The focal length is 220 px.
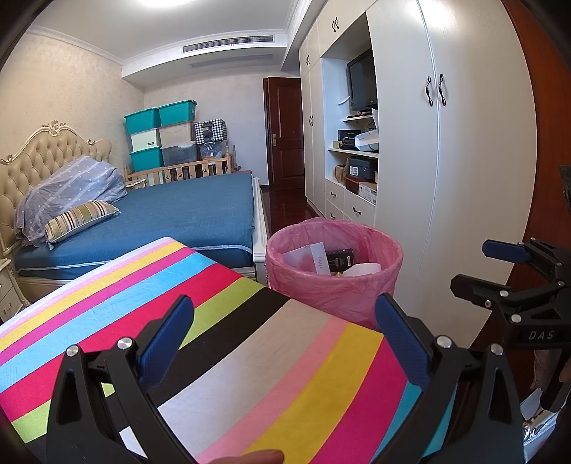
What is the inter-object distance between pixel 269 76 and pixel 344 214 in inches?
122.21

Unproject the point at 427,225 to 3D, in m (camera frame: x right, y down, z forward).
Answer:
(0.592, -0.042, 0.779)

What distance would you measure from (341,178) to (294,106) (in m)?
2.468

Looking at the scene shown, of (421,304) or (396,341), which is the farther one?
(421,304)

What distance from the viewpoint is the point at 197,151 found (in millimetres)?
2979

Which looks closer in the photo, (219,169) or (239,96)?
(219,169)

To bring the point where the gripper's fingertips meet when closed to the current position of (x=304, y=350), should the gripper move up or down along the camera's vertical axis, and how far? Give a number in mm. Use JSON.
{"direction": "down", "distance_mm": 85}

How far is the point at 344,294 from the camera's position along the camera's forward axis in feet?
0.870

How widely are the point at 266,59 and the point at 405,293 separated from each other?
3.987 metres

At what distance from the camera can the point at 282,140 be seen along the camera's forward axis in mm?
3667

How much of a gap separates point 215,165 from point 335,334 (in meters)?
3.249

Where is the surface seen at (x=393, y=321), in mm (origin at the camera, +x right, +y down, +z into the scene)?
(50, 40, 87)

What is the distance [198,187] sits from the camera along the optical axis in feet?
5.462

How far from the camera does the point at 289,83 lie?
10.702ft

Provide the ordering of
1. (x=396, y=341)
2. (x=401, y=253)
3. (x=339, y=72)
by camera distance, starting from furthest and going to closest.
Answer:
(x=339, y=72)
(x=401, y=253)
(x=396, y=341)

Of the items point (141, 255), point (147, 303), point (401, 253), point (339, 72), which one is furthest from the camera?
point (339, 72)

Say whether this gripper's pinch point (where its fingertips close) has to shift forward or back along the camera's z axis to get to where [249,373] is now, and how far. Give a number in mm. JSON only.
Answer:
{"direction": "forward", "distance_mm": 50}

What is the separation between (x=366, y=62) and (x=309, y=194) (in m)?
1.835

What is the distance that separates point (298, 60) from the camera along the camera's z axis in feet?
9.053

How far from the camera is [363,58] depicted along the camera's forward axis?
1.299 metres

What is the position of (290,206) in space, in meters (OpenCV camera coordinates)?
(0.082, -0.407, 3.162)

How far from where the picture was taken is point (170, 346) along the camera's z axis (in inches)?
3.08

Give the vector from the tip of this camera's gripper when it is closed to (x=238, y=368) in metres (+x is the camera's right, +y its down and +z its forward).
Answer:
(-0.045, 0.097, 0.054)

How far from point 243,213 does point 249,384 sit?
34.99 inches

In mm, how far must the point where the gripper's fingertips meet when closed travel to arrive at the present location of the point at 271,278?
204

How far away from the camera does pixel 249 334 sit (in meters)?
0.227

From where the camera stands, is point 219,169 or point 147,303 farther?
point 219,169
